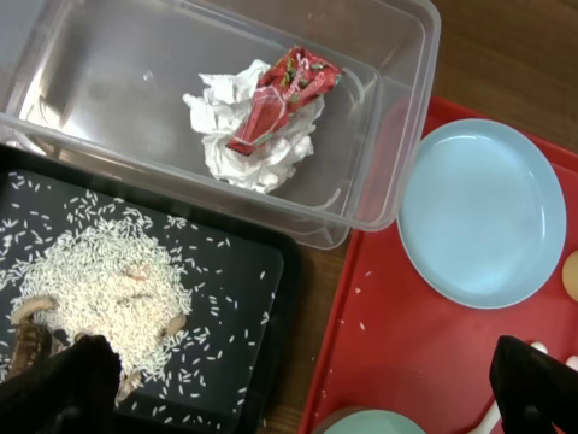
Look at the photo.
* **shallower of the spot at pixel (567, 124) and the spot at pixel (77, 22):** spot at pixel (77, 22)
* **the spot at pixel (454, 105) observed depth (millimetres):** 385
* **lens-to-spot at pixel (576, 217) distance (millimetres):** 406
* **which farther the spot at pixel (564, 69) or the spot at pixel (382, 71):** spot at pixel (564, 69)
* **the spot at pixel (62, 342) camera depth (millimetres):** 313
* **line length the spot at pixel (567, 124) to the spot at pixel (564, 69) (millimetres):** 67
